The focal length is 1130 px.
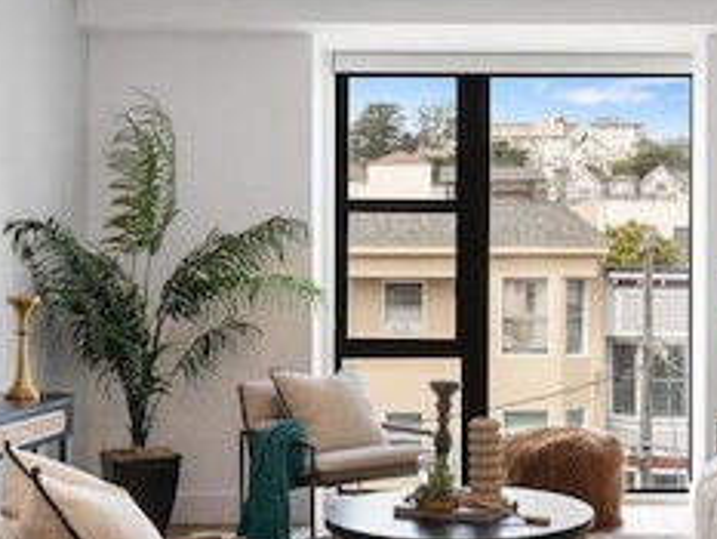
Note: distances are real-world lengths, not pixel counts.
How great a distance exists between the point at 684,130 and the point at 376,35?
1.92 m

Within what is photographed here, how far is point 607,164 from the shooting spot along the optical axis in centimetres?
661

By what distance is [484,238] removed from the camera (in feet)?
21.6

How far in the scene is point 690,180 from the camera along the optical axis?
6541 millimetres

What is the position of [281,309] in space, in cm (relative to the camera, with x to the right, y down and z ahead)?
(-39, 21, 610)

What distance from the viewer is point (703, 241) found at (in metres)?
6.02

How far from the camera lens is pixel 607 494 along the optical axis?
5639mm

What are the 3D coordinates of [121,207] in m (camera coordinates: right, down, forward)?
(-1.24, -0.32, 6.20)

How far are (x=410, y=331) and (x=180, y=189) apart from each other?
154 centimetres

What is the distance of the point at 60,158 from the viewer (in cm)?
581

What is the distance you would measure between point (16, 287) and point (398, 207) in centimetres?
225

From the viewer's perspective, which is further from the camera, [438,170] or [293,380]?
[438,170]

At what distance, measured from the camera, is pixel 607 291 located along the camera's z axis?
6608mm

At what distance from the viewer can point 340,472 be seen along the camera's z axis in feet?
16.4

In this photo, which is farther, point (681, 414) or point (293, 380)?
point (681, 414)

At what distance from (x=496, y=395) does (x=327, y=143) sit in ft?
5.77

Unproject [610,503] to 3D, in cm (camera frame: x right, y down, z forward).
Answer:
(129, 119, 564)

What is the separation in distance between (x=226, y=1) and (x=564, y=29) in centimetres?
176

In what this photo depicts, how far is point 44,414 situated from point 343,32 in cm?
276

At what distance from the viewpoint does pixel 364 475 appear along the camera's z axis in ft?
16.6
